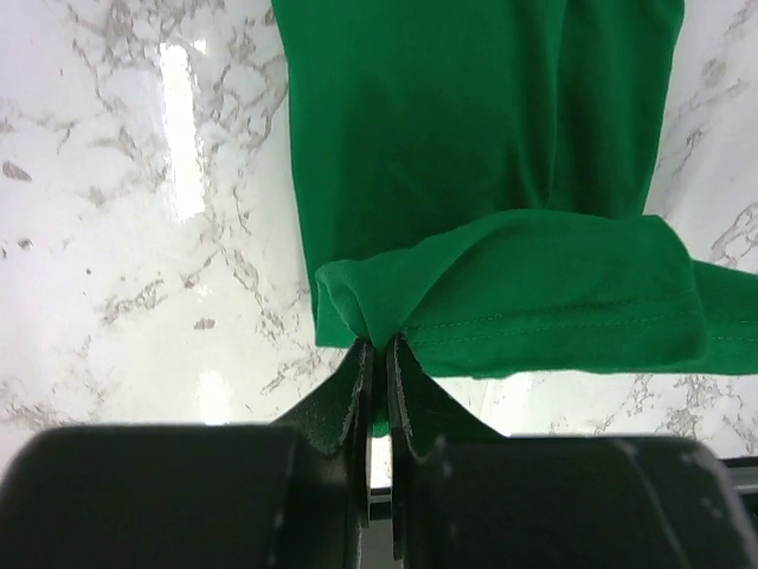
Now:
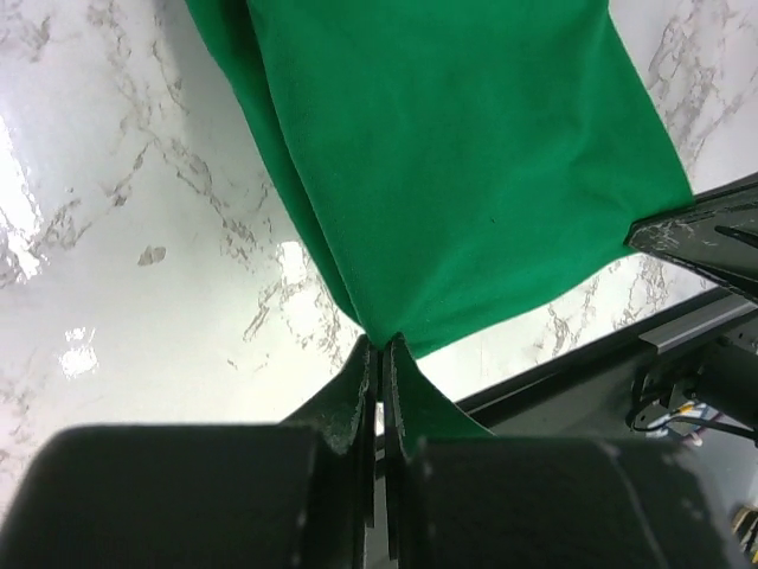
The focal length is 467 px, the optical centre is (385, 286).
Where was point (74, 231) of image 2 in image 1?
[155, 299]
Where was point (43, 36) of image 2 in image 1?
[161, 177]
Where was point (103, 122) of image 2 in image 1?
[189, 234]
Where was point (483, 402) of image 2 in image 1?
hidden
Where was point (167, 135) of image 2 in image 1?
[232, 247]
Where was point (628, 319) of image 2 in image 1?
hidden
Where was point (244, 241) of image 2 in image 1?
[275, 326]
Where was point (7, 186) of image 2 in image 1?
[119, 265]
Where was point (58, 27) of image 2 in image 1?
[171, 173]
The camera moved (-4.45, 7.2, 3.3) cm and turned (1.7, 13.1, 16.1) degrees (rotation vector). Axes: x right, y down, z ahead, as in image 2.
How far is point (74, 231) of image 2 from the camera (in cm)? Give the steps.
In image 1: (155, 299)
Lens distortion: small
Without the rotation = (155, 299) rotated by (-1.7, -13.1, -16.1) degrees = (21, 406)
Disparity in y = 406 − 231 = 175 px
Pixels from centre = 406 − 286 = 120 px
Depth = (focal length × move down − pixels from centre × move ahead) ÷ disparity = (467 × 7.2 − 120 × 3.3) ÷ 175 = (3362.4 − 396) ÷ 175 = 2966.4 ÷ 175 = 17.0 cm
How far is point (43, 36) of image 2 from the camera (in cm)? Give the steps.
In image 1: (161, 177)
Lens distortion: small
Without the rotation = (161, 177) rotated by (-1.7, -13.1, -16.1) degrees = (-11, 268)
Disparity in y = 268 − 36 = 232 px
Pixels from centre = 268 − 286 = -18 px
Depth = (focal length × move down − pixels from centre × move ahead) ÷ disparity = (467 × 7.2 − (-18) × 3.3) ÷ 232 = (3362.4 − (-59.4)) ÷ 232 = 3421.8 ÷ 232 = 14.7 cm
